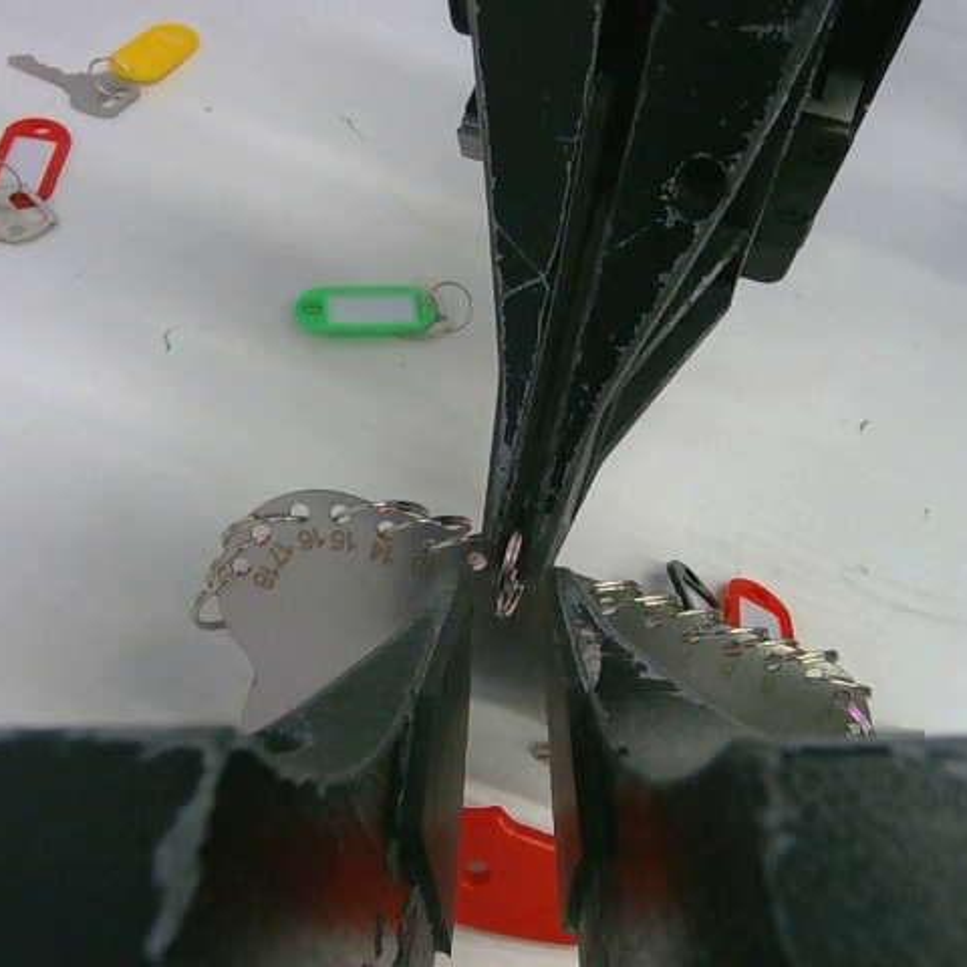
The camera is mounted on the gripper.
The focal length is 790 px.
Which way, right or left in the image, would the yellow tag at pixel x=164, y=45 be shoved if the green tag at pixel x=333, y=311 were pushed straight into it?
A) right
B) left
B) left
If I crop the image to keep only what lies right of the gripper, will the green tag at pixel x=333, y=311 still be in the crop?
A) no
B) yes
A) no
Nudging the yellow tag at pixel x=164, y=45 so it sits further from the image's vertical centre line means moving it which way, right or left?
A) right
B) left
B) left
